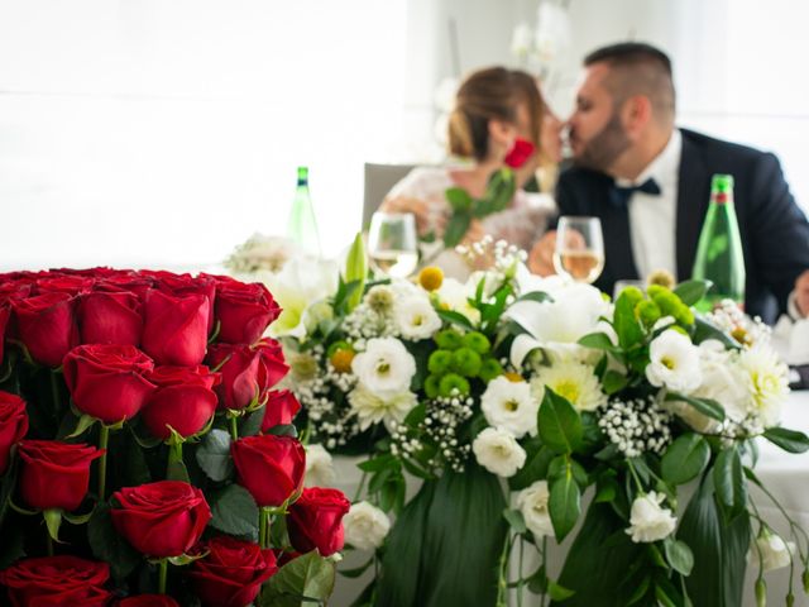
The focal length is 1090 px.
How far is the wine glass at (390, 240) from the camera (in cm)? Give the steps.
Edge pixels: (393, 213), (393, 277)
True span: about 8.6 cm
Span in pixels = 277 - 213 = 64 px
Depth = focal length * true span / span in pixels = 1090 * 8.6 / 64 = 146.5 cm
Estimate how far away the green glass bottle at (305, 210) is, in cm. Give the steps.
Edge pixels: (298, 166), (313, 256)
True span: about 12.9 cm
Span in pixels = sqrt((313 - 298)^2 + (256 - 166)^2) = 91 px
Depth = focal length * true span / span in pixels = 1090 * 12.9 / 91 = 154.5 cm
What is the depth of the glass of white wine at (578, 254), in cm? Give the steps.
Edge pixels: (578, 217), (578, 282)
True span: about 9.7 cm
Span in pixels = 282 - 217 = 65 px
Depth = focal length * true span / span in pixels = 1090 * 9.7 / 65 = 162.7 cm
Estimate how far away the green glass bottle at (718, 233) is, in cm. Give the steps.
Edge pixels: (719, 174), (719, 300)
True span: about 18.2 cm
Span in pixels = 300 - 174 = 126 px
Depth = focal length * true span / span in pixels = 1090 * 18.2 / 126 = 157.4 cm
